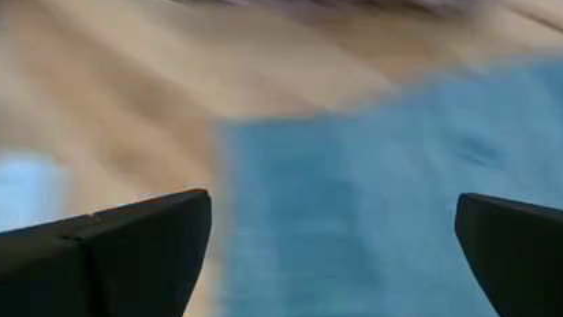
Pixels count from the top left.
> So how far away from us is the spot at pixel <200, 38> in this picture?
35.3 centimetres
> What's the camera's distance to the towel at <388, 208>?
27.5 centimetres
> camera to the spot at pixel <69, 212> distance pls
36.5 centimetres
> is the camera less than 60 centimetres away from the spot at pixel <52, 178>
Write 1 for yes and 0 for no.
1
